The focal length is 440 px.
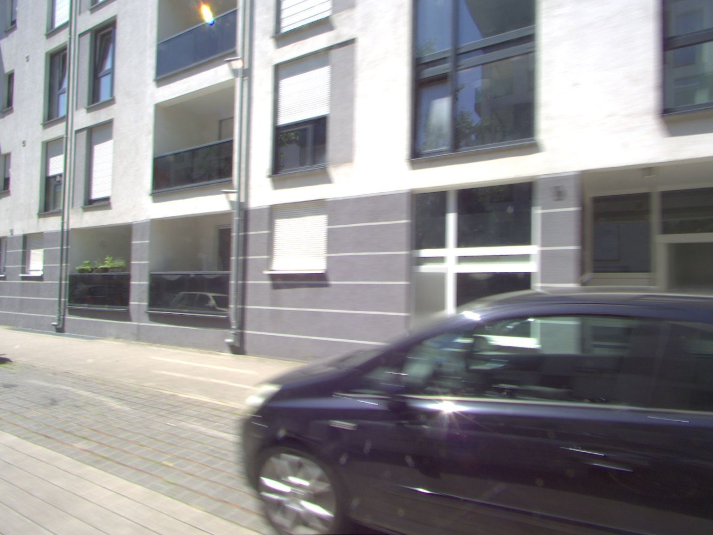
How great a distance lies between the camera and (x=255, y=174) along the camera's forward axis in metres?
9.26

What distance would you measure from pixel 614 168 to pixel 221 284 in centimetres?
766

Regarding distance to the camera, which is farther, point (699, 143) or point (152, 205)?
point (152, 205)

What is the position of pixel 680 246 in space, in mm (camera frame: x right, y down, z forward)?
(5556, -344, 7662)

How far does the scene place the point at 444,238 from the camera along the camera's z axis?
9.42 metres

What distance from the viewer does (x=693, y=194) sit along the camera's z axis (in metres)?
8.13

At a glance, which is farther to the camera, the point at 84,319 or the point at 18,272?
the point at 18,272

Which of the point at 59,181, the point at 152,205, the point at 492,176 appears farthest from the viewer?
the point at 59,181

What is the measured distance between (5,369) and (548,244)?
884 centimetres

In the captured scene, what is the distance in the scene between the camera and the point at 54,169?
13907mm

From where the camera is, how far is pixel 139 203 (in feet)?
36.9

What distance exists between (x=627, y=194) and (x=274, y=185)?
6.70 meters

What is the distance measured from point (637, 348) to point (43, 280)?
15.9 m

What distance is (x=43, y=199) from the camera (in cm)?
1400

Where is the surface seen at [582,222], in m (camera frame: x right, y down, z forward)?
(3.30, -0.63, 6.50)

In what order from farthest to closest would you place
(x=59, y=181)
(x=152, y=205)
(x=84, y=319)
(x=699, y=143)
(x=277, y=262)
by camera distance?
(x=59, y=181) → (x=84, y=319) → (x=152, y=205) → (x=277, y=262) → (x=699, y=143)

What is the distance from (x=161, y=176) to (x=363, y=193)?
6.25m

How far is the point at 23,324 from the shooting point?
1413 centimetres

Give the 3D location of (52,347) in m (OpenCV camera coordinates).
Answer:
(-6.74, 1.71, 9.51)

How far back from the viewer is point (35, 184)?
14216mm

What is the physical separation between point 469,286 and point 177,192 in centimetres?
714

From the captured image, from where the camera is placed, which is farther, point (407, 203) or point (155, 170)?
point (155, 170)

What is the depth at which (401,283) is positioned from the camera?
7448 millimetres
